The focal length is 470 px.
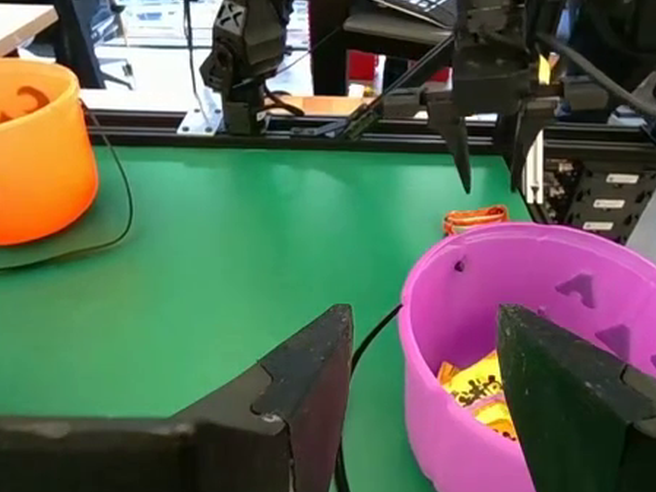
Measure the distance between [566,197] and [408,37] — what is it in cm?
41.2

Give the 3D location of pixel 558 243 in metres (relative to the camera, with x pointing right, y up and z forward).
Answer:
(0.158, 0.002, 0.311)

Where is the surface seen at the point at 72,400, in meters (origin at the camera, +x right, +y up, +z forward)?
(-0.190, -0.116, 0.366)

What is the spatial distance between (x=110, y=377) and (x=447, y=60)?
0.489m

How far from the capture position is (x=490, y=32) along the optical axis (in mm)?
350

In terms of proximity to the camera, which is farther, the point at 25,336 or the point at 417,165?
the point at 417,165

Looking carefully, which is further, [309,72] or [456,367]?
[309,72]

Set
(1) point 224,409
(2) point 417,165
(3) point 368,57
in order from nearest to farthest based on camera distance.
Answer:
1. (1) point 224,409
2. (2) point 417,165
3. (3) point 368,57

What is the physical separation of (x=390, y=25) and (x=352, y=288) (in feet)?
2.031

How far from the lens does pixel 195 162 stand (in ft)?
2.010

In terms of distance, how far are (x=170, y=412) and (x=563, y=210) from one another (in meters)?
0.599

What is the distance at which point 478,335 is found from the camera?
355 millimetres

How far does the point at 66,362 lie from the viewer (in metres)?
0.391

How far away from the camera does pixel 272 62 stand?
1.917 feet

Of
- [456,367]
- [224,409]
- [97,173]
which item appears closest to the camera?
[224,409]

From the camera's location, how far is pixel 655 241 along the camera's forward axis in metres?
1.744

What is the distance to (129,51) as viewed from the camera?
9.543ft

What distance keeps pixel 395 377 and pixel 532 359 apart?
1.014 feet

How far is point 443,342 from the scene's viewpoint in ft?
1.121

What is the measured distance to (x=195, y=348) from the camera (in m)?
0.400

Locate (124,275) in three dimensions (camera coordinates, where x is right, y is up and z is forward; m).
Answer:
(-0.191, -0.028, 0.463)

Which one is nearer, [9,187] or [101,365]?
[101,365]

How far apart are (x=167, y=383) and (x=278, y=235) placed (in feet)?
0.626
